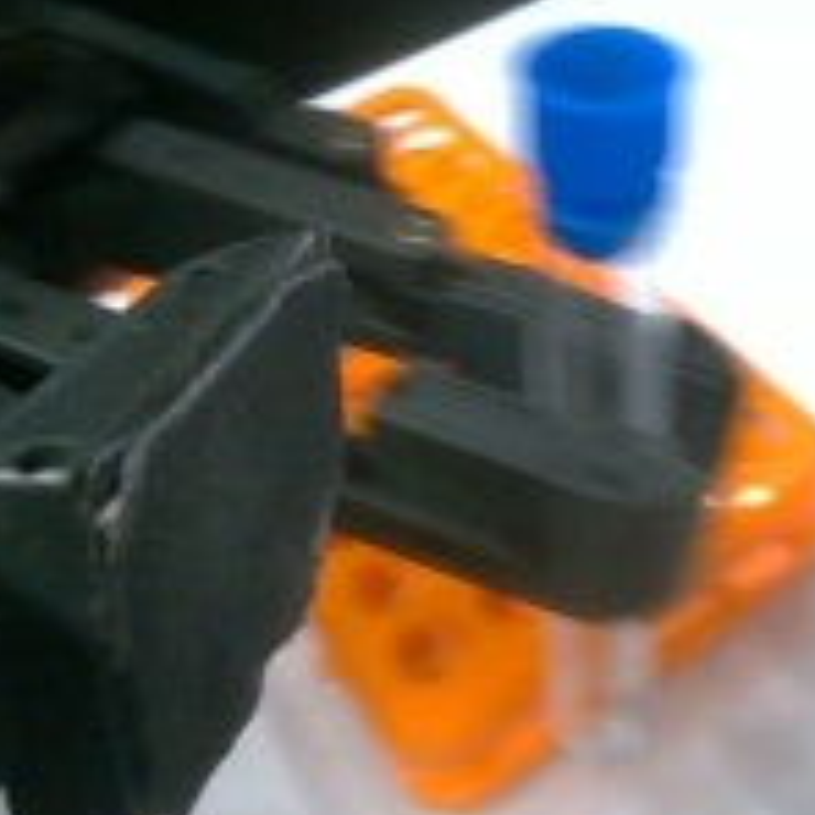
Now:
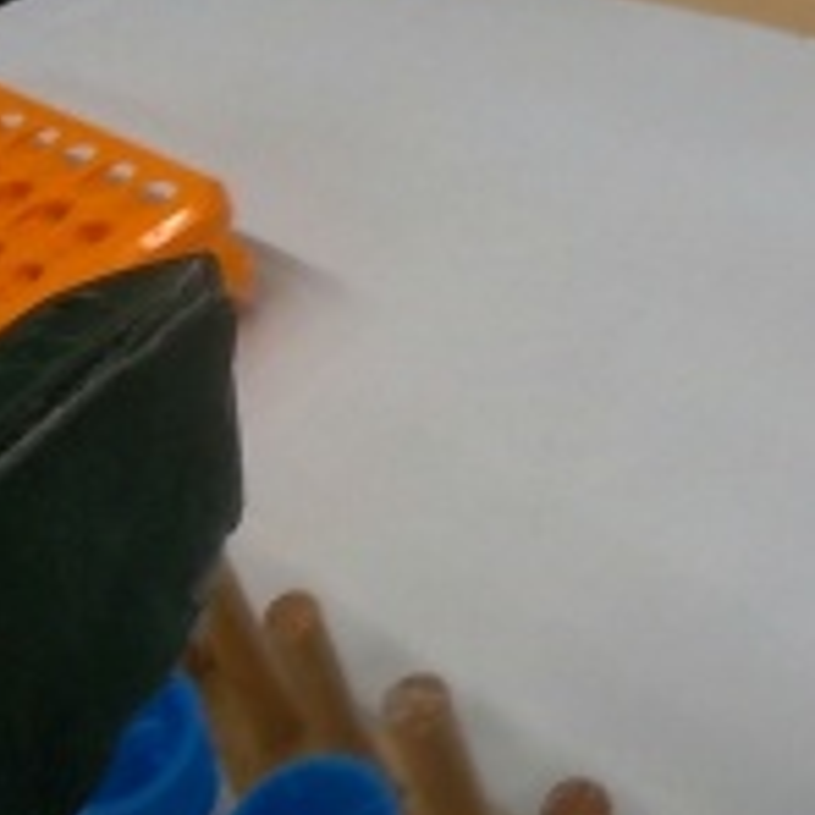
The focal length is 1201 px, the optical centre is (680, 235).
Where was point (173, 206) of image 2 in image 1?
[782, 453]
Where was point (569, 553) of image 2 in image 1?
out of view
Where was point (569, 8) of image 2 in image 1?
out of view
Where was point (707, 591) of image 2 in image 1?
out of view
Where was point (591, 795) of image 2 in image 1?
out of view
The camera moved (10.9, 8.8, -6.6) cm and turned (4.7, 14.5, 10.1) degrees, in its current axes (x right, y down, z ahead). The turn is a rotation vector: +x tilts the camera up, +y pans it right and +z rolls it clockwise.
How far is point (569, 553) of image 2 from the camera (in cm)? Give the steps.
Same point in image 1: out of view, so can't triangulate
Depth by eye ≈ 29.0 cm
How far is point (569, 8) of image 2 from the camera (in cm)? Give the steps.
Same point in image 1: out of view, so can't triangulate
Depth by eye ≈ 53.2 cm
